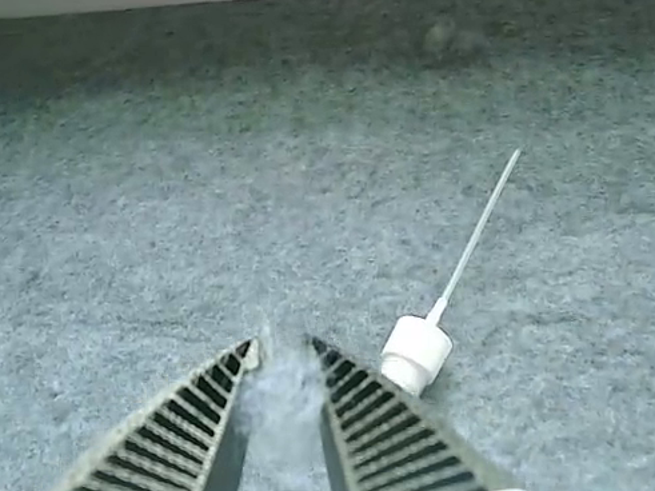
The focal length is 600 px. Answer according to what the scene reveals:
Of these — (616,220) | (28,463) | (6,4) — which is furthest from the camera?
(6,4)

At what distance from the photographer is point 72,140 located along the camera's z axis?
0.383 metres

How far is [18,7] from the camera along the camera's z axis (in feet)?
1.653

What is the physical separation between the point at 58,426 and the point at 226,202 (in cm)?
13.8

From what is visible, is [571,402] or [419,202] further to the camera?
[419,202]

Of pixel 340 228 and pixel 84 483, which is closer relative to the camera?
pixel 84 483

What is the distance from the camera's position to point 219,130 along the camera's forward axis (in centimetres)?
36.8

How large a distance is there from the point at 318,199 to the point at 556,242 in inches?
4.60

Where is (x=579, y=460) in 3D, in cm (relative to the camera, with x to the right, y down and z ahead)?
(8.8, 7.5, 21.5)

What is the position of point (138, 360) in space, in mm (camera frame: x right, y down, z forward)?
(-85, 52, 267)

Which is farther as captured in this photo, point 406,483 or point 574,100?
point 574,100

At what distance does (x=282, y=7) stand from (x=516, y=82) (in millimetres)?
191

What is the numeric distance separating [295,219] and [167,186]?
3.32 inches

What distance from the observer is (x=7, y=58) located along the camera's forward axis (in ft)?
1.526

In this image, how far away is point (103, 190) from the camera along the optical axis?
0.347 m

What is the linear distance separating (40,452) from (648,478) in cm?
23.0

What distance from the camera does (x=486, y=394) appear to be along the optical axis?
0.770 ft

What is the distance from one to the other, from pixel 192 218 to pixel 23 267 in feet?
0.308

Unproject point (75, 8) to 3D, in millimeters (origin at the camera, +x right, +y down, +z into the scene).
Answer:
(-210, -198, 497)

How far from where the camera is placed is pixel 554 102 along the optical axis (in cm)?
33.8

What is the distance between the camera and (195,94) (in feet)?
1.298

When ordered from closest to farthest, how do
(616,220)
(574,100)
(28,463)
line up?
(28,463), (616,220), (574,100)

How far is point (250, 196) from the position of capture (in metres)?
0.325
